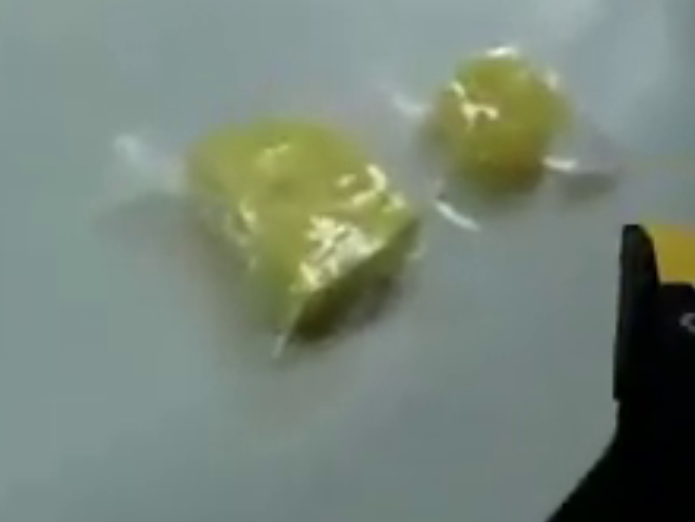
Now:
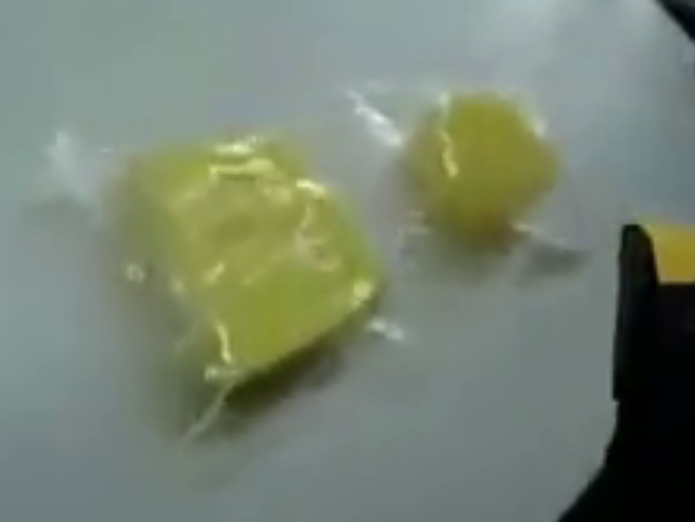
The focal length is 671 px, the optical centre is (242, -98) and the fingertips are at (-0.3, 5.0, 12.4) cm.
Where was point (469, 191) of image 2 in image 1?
[495, 140]
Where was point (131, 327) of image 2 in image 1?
[204, 287]
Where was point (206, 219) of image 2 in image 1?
[254, 182]
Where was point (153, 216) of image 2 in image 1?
[209, 187]
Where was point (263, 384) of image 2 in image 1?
[327, 318]
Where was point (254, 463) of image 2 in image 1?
[327, 383]
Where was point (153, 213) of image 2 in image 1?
[211, 190]
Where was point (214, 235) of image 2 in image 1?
[262, 192]
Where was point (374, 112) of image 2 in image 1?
[399, 92]
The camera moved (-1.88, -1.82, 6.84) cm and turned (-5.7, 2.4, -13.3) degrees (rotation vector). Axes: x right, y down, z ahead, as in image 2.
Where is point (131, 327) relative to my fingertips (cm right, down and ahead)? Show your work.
Same point in image 1: (204, 287)
Lens distortion: too large to triangulate
Depth by eye ~ 20.0 cm
Right of the camera ~ -3.9 cm
Down from the camera ~ 14.9 cm
From the fingertips = (right, down, depth) - fingertips = (-3.9, 14.9, 20.0) - (-0.3, 5.0, 12.4) = (-3.6, 9.9, 7.6) cm
Is that point where the fingertips would close? no
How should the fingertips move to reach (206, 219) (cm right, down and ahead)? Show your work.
Same point in image 1: (254, 182)
Lens distortion: noticeable, but triangulation still works here
Corrected for the turn = (254, 182) rotated by (5.7, -2.4, 13.3) degrees = (171, 100)
Disparity in y = 100 - 219 = -119 px
Pixels from centre = 100 - (-98) = 198 px
Depth = (focal length * move down - pixels from centre * move ahead) / disparity = (671 * (-1.82) - 198 * 6.84) / (-119) = (-1221.22 - 1354.32) / (-119) = -2575.54 / (-119) = 21.6 cm
Right of the camera ~ -1.2 cm
Down from the camera ~ 11.1 cm
From the fingertips = (right, down, depth) - fingertips = (-1.2, 11.1, 21.6) - (-0.3, 5.0, 12.4) = (-0.9, 6.1, 9.2) cm
Is that point where the fingertips would close? no
